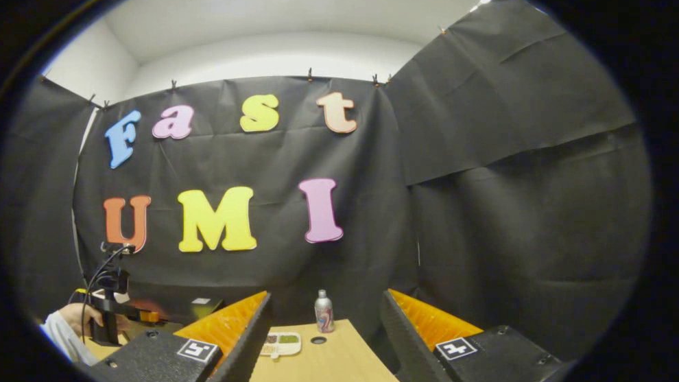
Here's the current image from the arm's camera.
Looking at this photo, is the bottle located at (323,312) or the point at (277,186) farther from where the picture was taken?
point at (277,186)
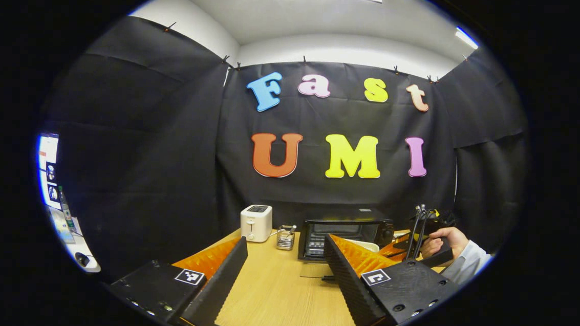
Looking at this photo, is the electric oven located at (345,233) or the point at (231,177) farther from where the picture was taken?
point at (231,177)
